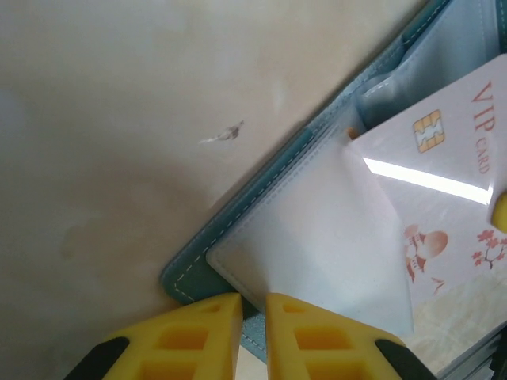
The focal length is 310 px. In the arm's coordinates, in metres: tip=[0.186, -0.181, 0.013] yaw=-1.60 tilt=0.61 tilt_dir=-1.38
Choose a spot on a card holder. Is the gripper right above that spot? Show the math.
Card holder: at (187, 279)
Going straight down, the gripper lands at: (250, 306)
Gap right in the picture ≈ -0.018 m
Gap up in the picture ≈ 0.015 m
Picture right, in the arm's axes = (cos(yaw), sin(yaw)) = (cos(-1.60), sin(-1.60)) = (-0.029, -1.000)
Picture up, in the arm's axes = (-sin(yaw), cos(yaw)) = (1.000, -0.029)
Move = gap right * picture right + gap up * picture up = -0.018 * (-0.029, -1.000) + 0.015 * (1.000, -0.029) = (0.016, 0.018) m
Goal = tip + move = (0.186, -0.181) + (0.016, 0.018) = (0.202, -0.163) m
Length of the move = sqrt(0.016^2 + 0.018^2) = 0.024 m
Lined up (within 0.02 m)? 0.024 >= 0.02, so no
